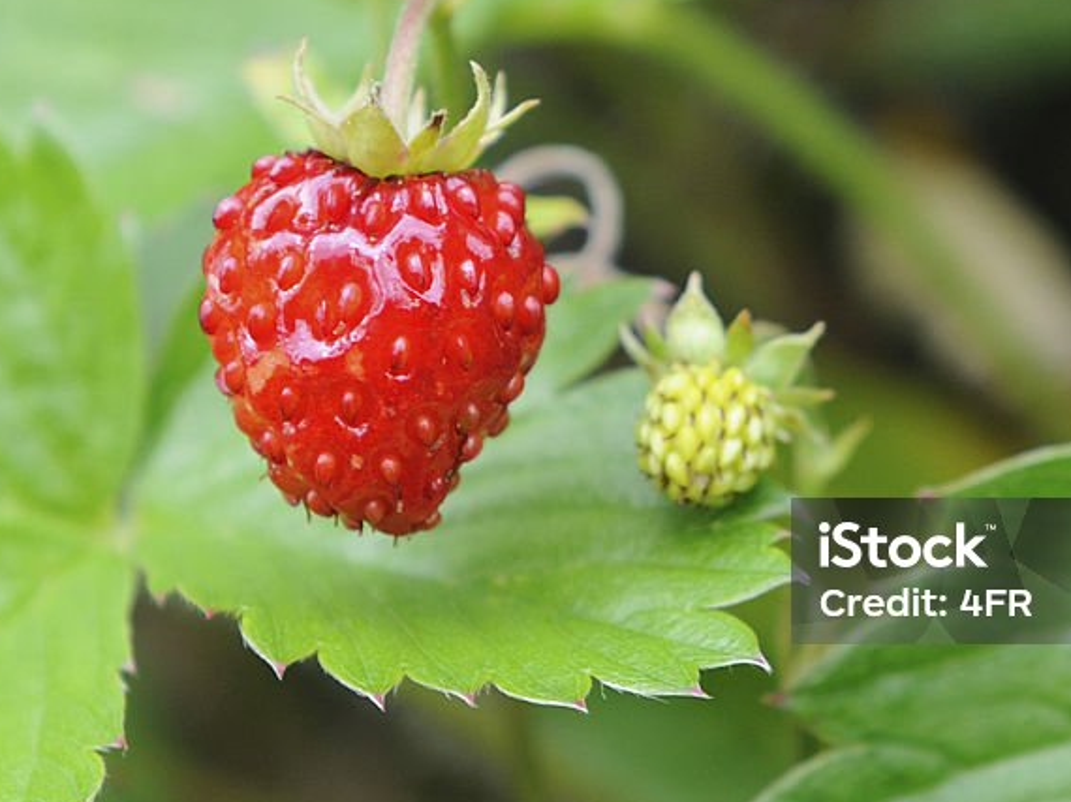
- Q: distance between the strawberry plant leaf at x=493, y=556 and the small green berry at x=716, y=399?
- 1.2 cm
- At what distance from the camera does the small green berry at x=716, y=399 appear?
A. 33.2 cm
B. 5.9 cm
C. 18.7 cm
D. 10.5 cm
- D
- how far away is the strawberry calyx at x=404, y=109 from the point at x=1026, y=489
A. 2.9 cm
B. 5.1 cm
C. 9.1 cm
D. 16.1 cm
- A
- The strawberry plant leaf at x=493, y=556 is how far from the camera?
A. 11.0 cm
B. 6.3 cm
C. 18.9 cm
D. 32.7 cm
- A
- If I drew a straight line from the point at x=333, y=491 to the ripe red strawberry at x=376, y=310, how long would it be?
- 0.7 cm
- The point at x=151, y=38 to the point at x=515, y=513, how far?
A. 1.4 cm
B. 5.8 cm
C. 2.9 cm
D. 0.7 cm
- B
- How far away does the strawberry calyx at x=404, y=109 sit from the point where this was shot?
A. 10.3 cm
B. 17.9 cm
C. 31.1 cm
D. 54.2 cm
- A
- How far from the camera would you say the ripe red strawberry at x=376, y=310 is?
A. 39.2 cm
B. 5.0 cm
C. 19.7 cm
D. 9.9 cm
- D
